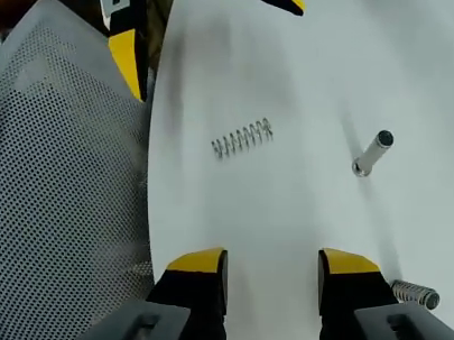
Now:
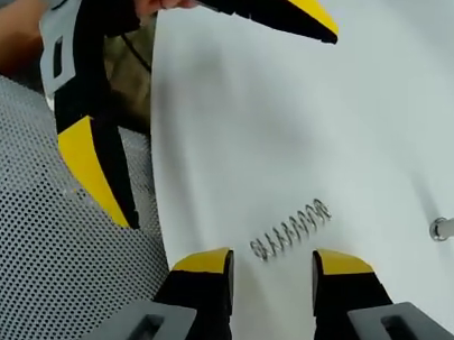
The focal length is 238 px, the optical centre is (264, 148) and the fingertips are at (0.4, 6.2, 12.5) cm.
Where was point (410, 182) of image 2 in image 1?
[340, 118]
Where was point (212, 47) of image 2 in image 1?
[221, 11]
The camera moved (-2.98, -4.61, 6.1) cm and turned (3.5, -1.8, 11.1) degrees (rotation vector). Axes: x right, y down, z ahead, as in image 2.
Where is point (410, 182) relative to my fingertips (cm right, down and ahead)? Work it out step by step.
Same point in image 1: (340, 118)
Lens distortion: too large to triangulate
Estimated depth: about 14.1 cm
Right of the camera: about 10.1 cm
Down from the camera: about 2.4 cm
From the fingertips = (right, down, depth) - fingertips = (10.1, 2.4, 14.1) - (0.4, 6.2, 12.5) = (9.7, -3.8, 1.6) cm
Between the fingers? no
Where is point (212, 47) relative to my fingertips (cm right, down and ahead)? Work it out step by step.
Same point in image 1: (221, 11)
Lens distortion: too large to triangulate
Estimated depth: about 23.9 cm
Right of the camera: about -5.7 cm
Down from the camera: about -11.0 cm
From the fingertips = (right, down, depth) - fingertips = (-5.7, -11.0, 23.9) - (0.4, 6.2, 12.5) = (-6.1, -17.2, 11.4) cm
Between the fingers? no
